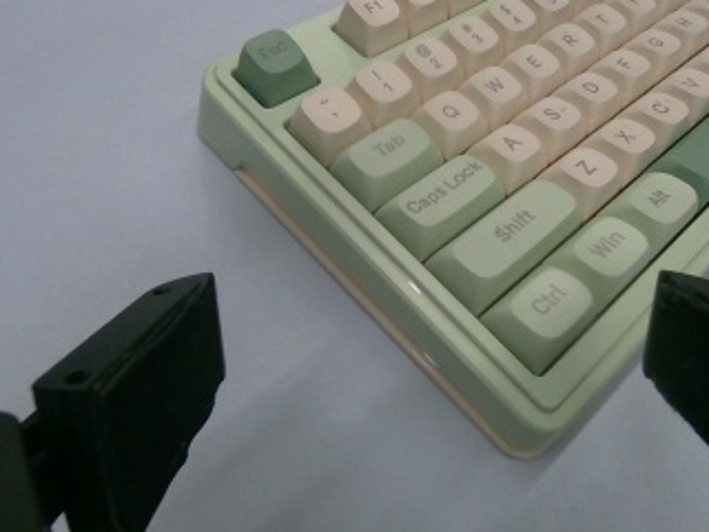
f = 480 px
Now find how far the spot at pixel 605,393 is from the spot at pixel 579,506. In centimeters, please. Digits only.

3.0

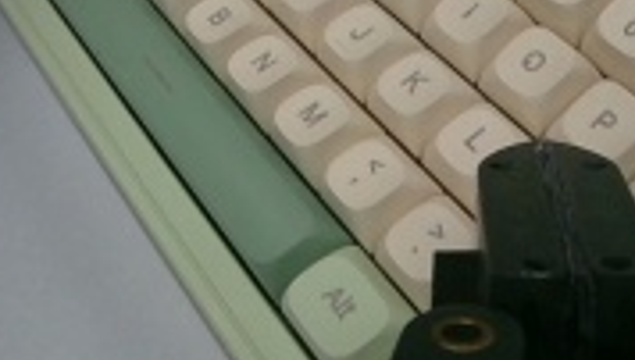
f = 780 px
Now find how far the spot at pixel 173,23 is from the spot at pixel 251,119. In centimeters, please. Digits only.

3.5

